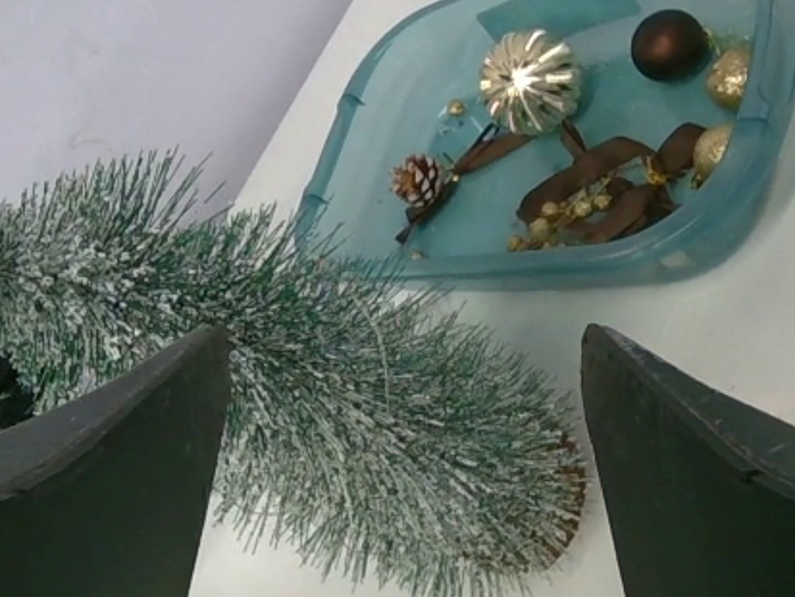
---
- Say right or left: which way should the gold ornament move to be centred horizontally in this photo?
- Left.
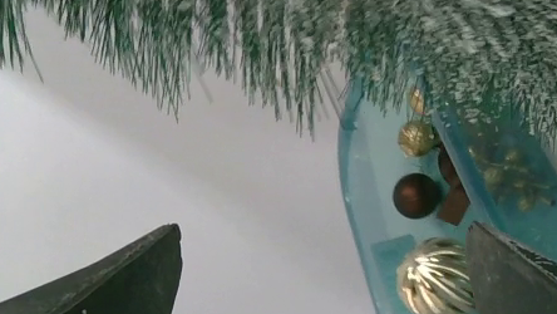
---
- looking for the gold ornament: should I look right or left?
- Right.
